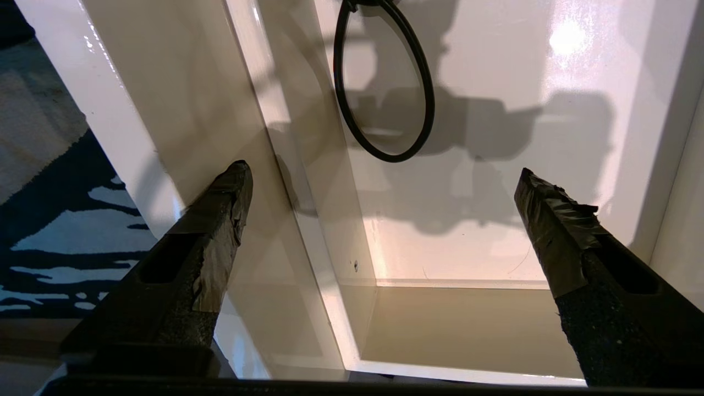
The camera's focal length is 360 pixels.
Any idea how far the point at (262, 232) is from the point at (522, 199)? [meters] 0.102 m
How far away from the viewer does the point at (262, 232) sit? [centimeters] 14.7 cm
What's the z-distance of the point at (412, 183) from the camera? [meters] 0.227 m
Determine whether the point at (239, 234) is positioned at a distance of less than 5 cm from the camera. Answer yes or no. no
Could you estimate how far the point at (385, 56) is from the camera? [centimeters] 18.9 cm
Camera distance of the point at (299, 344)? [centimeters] 17.6 cm
